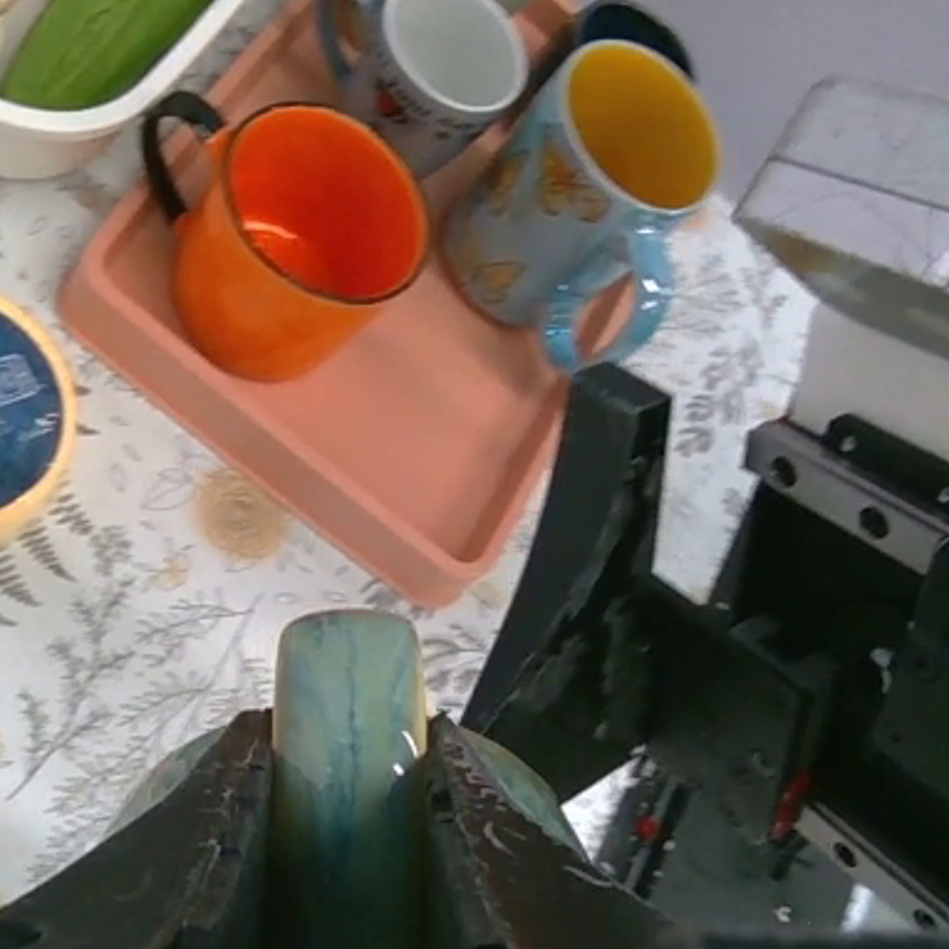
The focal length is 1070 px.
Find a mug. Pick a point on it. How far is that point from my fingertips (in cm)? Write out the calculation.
Where the fingertips would meet: pixel (343, 730), depth ≈ 14.9 cm
Mug: pixel (291, 310), depth ≈ 42.0 cm
Forward = object depth - fingertip depth = 42.0 - 14.9 = 27.1 cm
Right of the fingertips ≈ -2.5 cm
Down from the fingertips ≈ -13.1 cm
Straight-line distance = sqrt(forward^2 + right^2 + down^2) = sqrt(27.1^2 + (-2.5)^2 + (-13.1)^2) = 30.2 cm
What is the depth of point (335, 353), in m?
0.505
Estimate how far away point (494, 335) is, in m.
0.546
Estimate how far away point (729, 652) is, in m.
0.216
